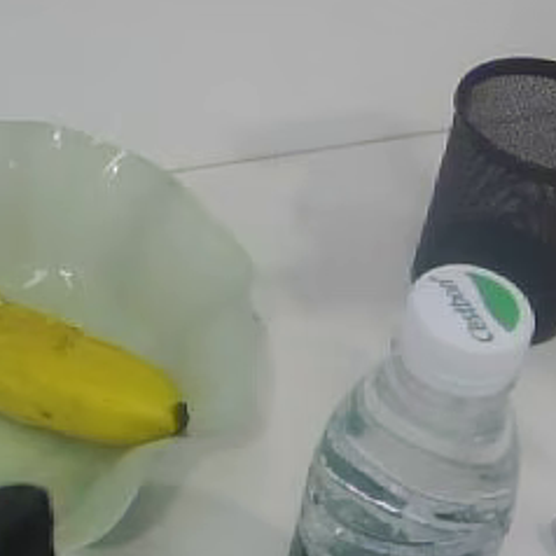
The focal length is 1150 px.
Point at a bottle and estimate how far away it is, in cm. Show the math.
Position in the image: (409, 496)
Edges: (318, 446), (507, 527)
Size in pixels = √((507 − 318)² + (527 − 446)²) = 206 px
Real size ≈ 5.7 cm
Distance from the camera = focal length × real size / size in pixels = 1150 × 5.7 / 206 = 31.8 cm
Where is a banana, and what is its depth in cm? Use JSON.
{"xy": [31, 367], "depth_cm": 42.2}
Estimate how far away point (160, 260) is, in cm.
48.0
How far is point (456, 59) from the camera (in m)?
0.691
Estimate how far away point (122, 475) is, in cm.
39.0
